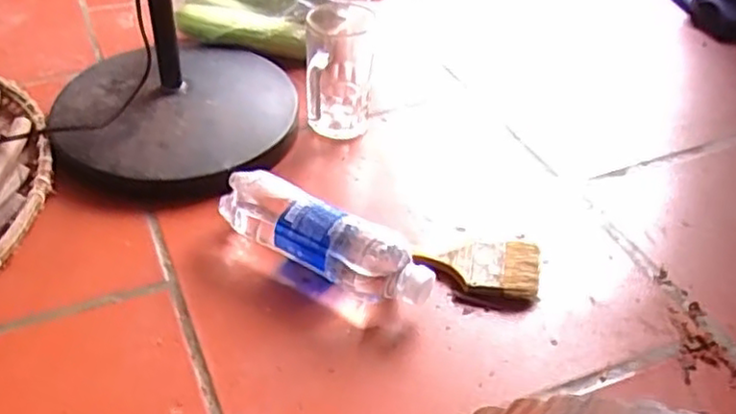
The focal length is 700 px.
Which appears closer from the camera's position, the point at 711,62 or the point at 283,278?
the point at 283,278

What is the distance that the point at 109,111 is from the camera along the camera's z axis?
0.754 m

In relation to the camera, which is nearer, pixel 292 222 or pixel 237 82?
pixel 292 222

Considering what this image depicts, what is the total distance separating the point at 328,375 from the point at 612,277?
287 millimetres

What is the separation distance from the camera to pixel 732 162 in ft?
2.606

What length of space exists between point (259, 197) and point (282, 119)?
16.0 cm

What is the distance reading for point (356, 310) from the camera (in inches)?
23.79

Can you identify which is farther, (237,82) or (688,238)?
(237,82)

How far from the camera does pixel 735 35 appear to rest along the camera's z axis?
3.369ft

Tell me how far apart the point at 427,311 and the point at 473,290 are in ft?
0.149

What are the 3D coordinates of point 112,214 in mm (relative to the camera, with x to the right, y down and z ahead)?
(-255, 8, 689)

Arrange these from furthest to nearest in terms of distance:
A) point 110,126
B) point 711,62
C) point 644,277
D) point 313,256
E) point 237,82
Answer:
point 711,62 → point 237,82 → point 110,126 → point 644,277 → point 313,256

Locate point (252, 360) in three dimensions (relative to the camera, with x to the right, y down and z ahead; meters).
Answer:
(-0.094, 0.124, 0.558)

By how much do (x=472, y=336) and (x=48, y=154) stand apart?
0.470 metres

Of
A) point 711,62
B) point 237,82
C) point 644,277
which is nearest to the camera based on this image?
point 644,277

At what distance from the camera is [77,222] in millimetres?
688

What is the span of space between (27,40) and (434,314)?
70.9 cm

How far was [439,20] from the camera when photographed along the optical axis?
0.964 metres

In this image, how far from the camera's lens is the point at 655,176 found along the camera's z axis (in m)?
0.773

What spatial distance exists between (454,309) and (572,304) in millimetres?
107

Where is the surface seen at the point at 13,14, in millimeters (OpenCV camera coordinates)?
(-520, -282, 1015)

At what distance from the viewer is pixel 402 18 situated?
947 millimetres

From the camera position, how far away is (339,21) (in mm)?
923
